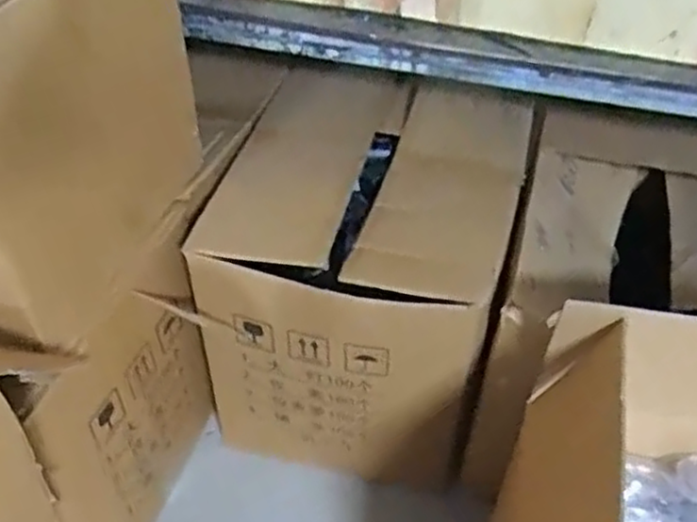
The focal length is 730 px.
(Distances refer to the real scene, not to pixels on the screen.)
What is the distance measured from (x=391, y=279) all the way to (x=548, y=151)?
0.394 m

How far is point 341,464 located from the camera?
1.235 meters

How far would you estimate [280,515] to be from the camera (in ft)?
4.031

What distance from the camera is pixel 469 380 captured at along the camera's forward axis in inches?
41.95

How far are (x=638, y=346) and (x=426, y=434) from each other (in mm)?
402

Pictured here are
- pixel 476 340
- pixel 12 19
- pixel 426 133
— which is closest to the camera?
pixel 12 19

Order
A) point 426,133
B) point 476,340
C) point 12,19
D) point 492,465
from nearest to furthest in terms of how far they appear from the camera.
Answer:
1. point 12,19
2. point 476,340
3. point 492,465
4. point 426,133

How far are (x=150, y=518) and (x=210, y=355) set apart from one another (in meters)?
0.287

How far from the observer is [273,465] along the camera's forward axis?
1.269m

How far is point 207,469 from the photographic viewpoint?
127.8 cm

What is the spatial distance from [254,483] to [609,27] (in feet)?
3.017

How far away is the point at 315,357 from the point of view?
3.585 feet

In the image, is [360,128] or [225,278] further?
[360,128]

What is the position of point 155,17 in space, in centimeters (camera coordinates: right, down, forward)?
(-22.5, -28.4, 85.3)

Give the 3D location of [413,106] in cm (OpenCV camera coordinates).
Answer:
(11.6, -27.7, 129.7)

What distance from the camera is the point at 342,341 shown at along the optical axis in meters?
1.054

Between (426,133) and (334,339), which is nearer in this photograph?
(334,339)

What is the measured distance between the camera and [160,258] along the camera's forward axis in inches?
42.00

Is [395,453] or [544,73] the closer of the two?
[544,73]

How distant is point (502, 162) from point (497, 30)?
0.830 feet

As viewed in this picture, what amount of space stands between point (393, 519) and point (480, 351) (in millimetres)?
353

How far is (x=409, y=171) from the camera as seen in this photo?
120.5cm

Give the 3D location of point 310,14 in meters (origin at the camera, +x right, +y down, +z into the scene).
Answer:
(-0.057, -0.372, 1.099)
